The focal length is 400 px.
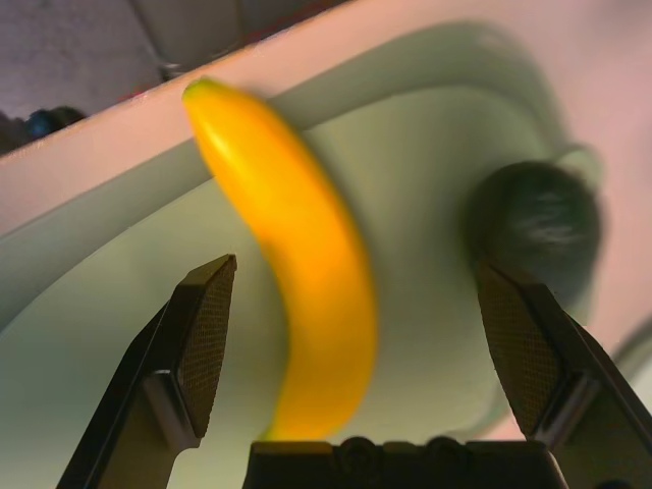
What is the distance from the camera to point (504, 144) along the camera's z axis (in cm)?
19.9

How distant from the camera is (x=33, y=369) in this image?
0.152 metres

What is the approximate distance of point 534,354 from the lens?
0.291 ft

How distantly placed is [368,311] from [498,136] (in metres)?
0.110

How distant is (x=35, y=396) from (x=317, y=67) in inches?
6.77

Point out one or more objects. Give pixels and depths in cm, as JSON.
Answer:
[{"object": "yellow banana", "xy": [307, 295], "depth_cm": 16.4}]

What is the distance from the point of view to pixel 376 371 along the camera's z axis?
0.199m

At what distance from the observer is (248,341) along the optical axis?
176mm

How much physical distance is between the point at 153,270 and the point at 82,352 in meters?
0.042

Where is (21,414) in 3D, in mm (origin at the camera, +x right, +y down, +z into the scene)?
(-116, 66, 154)

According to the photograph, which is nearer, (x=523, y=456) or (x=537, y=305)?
(x=523, y=456)

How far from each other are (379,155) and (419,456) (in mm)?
138

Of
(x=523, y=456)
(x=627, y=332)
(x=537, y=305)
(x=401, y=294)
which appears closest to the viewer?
(x=523, y=456)

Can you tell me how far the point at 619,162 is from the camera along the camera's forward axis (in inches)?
9.04

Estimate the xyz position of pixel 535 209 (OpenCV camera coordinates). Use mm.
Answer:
(90, -14, 166)

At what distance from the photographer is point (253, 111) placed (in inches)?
5.72

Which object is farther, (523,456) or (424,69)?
(424,69)

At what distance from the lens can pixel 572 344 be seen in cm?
8.2
